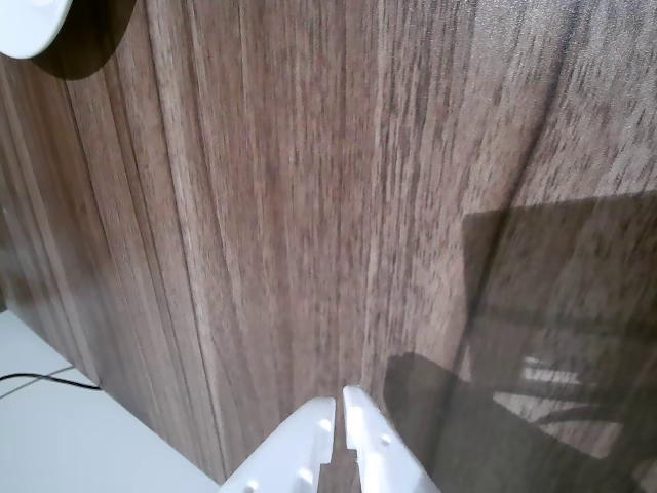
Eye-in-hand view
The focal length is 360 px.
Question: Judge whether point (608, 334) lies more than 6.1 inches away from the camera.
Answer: no

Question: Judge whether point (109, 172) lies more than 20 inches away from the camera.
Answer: no

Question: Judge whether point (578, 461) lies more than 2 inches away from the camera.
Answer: yes

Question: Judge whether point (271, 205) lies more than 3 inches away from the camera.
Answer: yes

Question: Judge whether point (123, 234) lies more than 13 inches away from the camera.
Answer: no

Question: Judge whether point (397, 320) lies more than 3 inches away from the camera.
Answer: yes

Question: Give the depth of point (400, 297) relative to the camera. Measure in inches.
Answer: 5 inches

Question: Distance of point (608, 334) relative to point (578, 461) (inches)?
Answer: 2 inches

